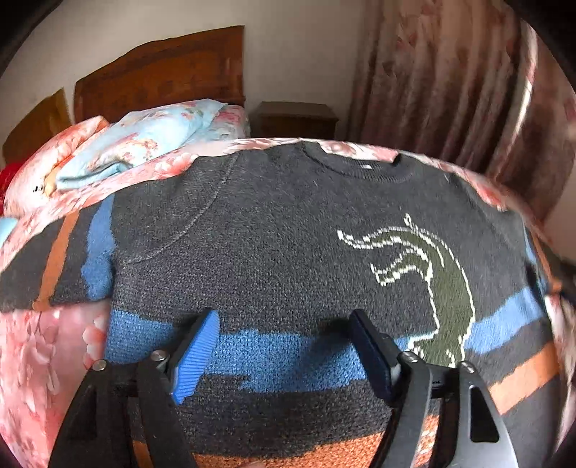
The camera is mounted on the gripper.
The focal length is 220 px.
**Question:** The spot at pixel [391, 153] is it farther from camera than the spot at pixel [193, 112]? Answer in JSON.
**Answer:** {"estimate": false}

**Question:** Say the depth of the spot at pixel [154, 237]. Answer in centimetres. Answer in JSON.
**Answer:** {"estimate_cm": 14.7}

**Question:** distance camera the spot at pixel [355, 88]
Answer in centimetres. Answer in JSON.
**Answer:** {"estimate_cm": 115.0}

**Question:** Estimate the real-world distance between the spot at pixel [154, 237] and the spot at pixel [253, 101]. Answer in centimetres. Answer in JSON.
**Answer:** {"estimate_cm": 163.4}

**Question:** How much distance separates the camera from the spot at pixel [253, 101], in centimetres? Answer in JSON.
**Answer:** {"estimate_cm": 135.5}

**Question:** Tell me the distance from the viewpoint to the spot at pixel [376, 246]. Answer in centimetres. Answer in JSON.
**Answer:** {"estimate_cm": 15.2}

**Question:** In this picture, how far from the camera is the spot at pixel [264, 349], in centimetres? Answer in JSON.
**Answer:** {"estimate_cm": 10.5}

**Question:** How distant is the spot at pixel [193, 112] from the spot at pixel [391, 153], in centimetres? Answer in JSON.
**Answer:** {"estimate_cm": 95.2}

